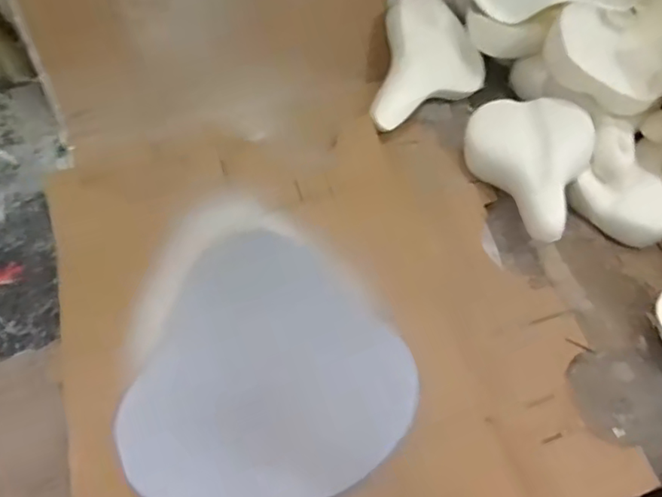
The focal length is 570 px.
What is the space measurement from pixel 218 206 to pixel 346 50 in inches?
12.95

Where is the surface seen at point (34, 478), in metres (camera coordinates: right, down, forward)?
(-0.332, 0.258, 0.665)

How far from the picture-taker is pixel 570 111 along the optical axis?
84.7 cm

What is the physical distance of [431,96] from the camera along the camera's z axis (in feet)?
3.109

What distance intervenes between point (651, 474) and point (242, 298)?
1.882ft

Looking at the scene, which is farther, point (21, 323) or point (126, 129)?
point (126, 129)

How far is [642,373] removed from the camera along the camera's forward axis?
733mm

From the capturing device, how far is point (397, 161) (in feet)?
2.869

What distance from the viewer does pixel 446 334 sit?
73.2 cm

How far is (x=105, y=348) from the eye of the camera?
0.761 metres

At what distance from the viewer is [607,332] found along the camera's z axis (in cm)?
77.2

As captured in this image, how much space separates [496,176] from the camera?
34.05 inches

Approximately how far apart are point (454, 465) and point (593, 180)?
489 mm

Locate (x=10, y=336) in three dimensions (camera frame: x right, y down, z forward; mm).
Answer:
(-404, 111, 751)

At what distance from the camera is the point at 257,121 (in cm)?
90.0

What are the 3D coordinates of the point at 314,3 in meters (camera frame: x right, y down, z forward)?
(-0.024, -0.380, 0.889)

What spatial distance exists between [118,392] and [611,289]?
2.315 ft

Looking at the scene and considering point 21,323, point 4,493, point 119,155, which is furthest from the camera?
point 119,155

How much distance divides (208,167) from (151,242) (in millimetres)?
142

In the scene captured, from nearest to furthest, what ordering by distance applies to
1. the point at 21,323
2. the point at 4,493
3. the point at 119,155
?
the point at 4,493 < the point at 21,323 < the point at 119,155

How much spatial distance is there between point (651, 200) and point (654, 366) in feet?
0.852

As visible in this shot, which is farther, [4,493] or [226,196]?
[226,196]

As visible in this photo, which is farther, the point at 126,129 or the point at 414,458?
the point at 126,129
